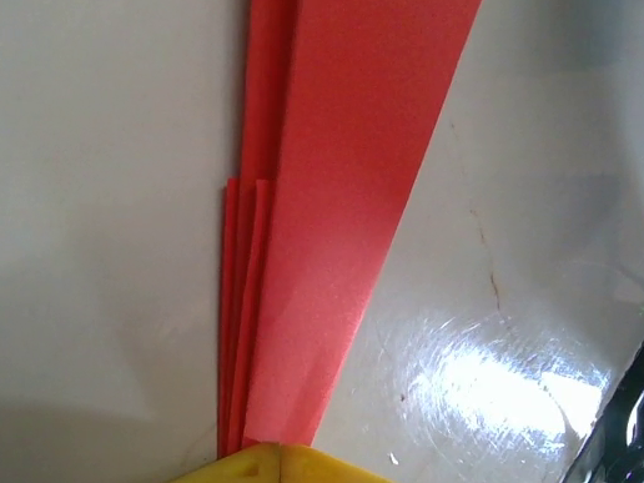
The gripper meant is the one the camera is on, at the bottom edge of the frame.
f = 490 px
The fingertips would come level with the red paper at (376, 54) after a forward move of two centimetres.
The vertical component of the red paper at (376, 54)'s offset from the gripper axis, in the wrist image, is seven centimetres up.
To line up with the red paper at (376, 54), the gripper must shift right.
